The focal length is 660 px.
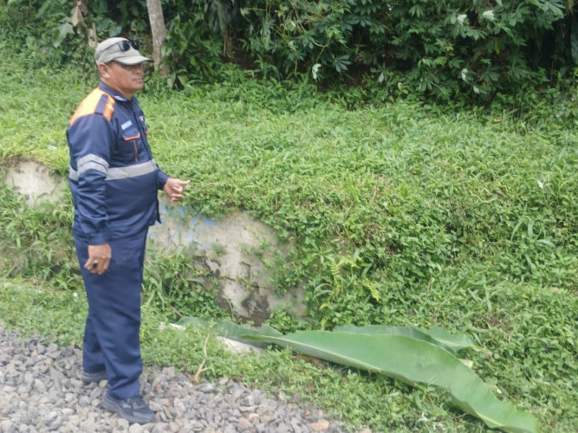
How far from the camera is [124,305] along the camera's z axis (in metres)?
3.49

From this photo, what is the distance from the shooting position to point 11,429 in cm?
334

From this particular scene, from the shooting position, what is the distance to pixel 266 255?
489cm

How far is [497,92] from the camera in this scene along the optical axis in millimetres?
7110

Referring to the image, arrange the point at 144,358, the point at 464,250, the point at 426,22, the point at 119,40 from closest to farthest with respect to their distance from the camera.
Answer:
the point at 119,40, the point at 144,358, the point at 464,250, the point at 426,22

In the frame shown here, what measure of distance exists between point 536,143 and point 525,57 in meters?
1.61

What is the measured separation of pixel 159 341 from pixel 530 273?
2.71 m

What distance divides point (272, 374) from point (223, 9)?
16.6ft

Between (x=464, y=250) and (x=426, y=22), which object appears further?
(x=426, y=22)

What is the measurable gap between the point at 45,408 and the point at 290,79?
502cm

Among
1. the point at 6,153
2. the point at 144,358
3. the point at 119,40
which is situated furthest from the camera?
the point at 6,153

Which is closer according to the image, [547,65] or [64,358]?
[64,358]

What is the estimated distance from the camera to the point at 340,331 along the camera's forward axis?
4.30 metres

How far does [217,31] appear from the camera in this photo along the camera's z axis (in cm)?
792

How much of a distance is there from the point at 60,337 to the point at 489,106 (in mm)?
5037

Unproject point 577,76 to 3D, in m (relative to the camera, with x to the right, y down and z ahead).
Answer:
(3.06, -1.49, 7.02)

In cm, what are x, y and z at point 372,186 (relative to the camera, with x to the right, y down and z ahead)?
(63, -23, 502)

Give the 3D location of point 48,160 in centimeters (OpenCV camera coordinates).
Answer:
(-208, -48, 570)

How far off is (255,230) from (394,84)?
320 cm

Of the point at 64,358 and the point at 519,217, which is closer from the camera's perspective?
the point at 64,358

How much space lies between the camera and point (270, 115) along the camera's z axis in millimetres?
6871

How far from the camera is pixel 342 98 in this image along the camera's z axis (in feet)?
24.0

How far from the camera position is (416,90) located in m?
7.14
